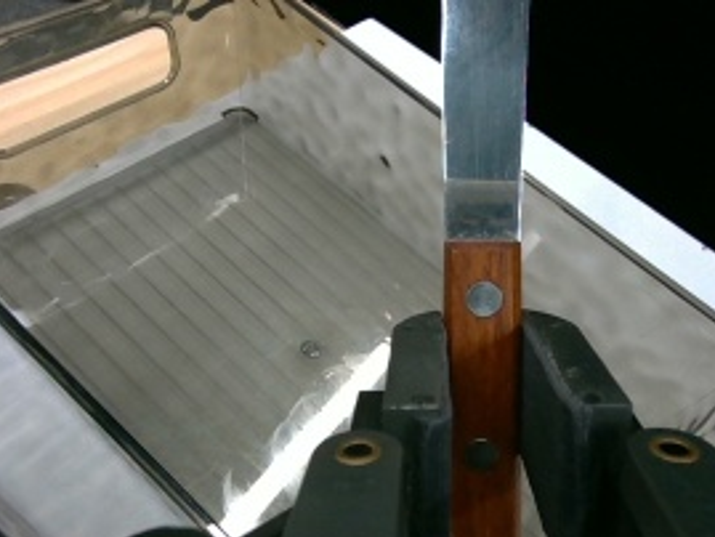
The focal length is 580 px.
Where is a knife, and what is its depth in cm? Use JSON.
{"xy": [482, 59], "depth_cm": 8.5}
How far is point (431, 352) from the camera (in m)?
0.088
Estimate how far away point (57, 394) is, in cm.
20.7
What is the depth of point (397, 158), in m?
0.251
